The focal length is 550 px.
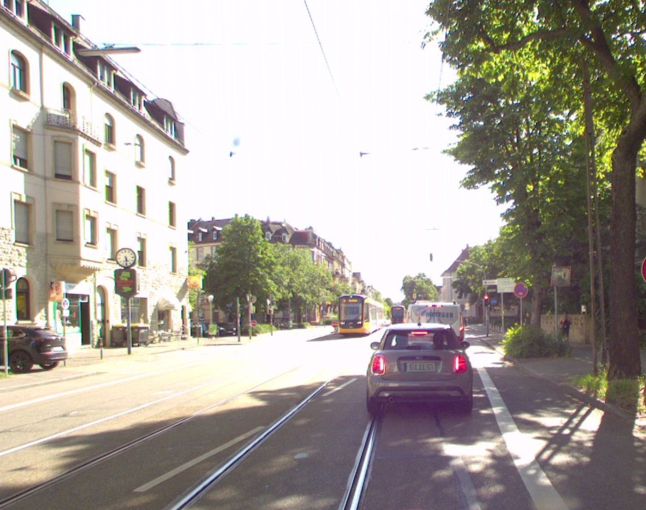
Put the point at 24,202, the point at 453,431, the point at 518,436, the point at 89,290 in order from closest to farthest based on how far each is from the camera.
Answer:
the point at 518,436, the point at 453,431, the point at 24,202, the point at 89,290

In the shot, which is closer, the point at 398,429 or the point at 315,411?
the point at 398,429

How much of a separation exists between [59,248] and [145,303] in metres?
10.4

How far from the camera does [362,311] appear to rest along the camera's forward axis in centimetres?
4485

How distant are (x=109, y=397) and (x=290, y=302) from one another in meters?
65.3

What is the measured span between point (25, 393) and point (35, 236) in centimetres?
1630

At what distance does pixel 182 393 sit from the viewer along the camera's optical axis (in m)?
12.3

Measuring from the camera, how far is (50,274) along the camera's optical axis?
97.7ft

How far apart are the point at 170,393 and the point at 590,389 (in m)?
8.81

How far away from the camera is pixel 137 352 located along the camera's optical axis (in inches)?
1180

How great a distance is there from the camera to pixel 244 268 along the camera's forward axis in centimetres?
6304

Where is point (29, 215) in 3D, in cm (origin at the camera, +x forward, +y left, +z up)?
(2894, 1337, 163)

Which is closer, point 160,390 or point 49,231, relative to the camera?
point 160,390

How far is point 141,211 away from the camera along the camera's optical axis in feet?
133

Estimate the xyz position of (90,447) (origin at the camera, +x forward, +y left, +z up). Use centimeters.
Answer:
(714, 279, -238)

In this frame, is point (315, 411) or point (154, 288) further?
point (154, 288)

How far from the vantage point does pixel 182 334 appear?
1773 inches

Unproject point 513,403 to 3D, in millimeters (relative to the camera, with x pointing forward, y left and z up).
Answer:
(9083, -3418, -2595)

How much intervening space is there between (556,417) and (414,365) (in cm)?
235

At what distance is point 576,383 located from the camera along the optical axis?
409 inches

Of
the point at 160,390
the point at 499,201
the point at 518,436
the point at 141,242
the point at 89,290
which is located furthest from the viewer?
the point at 141,242

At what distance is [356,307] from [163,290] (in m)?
14.7

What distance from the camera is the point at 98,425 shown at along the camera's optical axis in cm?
878
